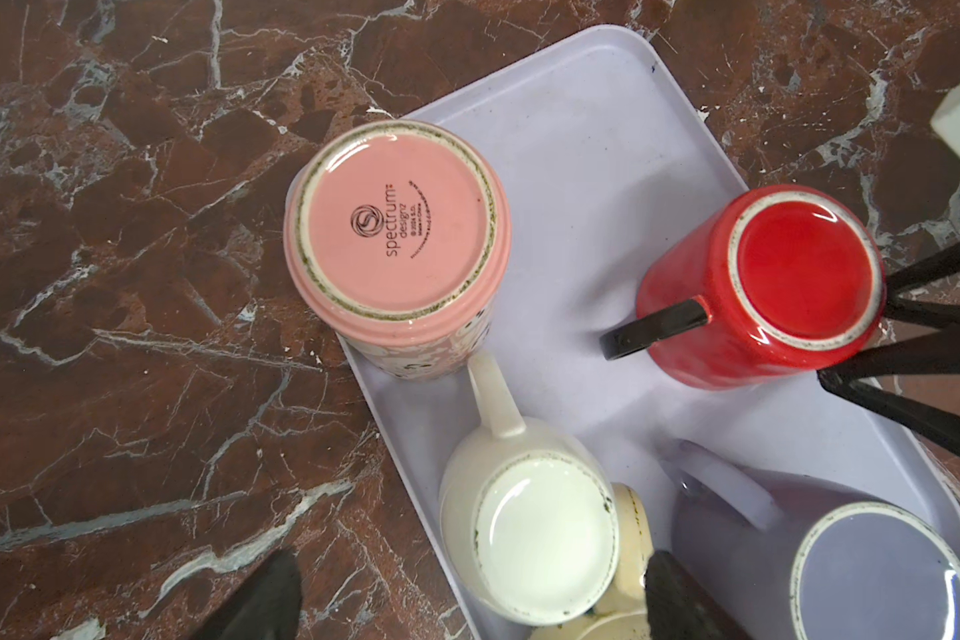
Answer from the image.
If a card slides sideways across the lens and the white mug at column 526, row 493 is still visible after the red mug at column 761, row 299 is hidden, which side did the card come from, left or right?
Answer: right
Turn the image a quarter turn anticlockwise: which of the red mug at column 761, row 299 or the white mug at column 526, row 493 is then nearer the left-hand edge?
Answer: the red mug
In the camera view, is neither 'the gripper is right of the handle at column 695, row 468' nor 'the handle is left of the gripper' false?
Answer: no
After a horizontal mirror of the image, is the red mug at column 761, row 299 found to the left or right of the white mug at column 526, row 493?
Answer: left
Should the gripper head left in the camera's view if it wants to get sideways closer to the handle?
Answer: no
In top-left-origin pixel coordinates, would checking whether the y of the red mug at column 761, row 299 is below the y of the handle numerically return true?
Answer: yes
